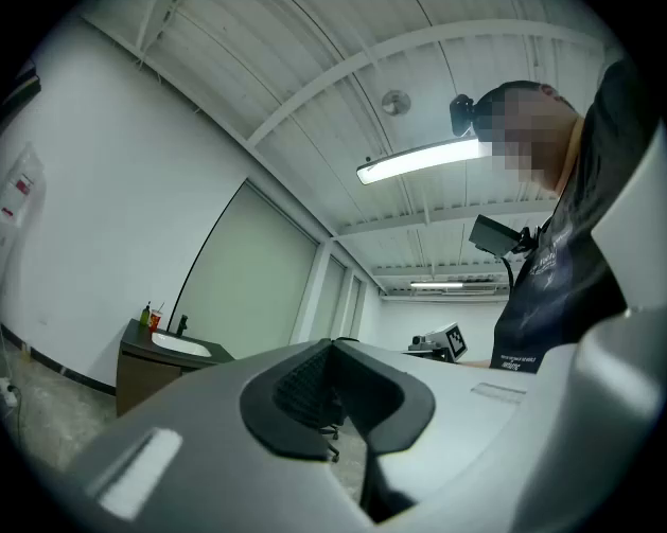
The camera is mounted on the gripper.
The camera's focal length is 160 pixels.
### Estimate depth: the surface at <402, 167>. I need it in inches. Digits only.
46.6

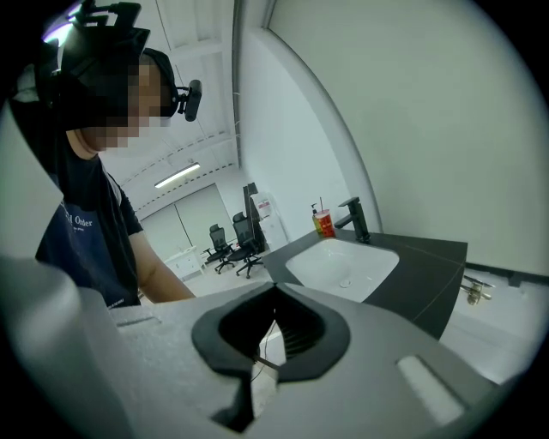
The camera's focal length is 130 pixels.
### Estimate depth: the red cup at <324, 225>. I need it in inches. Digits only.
27.1

